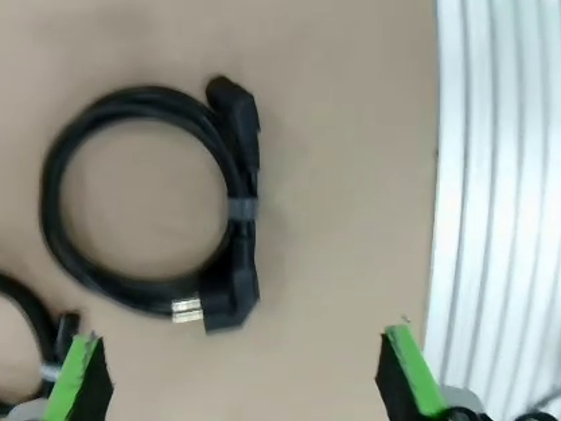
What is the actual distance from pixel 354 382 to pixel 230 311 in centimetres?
11.1

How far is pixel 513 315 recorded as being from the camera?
478mm

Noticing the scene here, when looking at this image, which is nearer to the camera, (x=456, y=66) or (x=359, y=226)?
(x=359, y=226)

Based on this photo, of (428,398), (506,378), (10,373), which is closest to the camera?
(428,398)

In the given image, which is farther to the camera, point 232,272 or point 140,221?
point 140,221

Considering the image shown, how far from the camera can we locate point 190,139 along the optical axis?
1.017ft

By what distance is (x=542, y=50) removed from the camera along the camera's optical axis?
0.434m

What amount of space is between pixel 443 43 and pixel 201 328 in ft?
1.119

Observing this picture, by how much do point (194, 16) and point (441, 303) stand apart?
36.0 centimetres

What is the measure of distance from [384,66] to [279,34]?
70mm

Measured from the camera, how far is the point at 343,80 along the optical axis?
0.303 metres

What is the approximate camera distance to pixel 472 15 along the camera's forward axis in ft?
1.417

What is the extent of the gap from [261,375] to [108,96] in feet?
0.721

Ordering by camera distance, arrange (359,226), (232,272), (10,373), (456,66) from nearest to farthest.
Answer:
(232,272)
(359,226)
(10,373)
(456,66)

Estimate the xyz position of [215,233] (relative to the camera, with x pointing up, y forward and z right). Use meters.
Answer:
(-0.015, 0.319, -0.042)

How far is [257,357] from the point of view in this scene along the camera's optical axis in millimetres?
332

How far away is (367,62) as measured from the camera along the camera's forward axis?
0.987ft

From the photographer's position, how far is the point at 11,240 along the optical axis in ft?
1.059

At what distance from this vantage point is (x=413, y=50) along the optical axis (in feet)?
0.981

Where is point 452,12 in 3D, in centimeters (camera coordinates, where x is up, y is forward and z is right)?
(19.3, 43.2, 17.1)

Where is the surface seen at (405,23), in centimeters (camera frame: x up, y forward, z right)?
(12.1, 29.6, 8.3)

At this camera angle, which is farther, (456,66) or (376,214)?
(456,66)

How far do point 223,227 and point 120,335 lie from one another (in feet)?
0.368
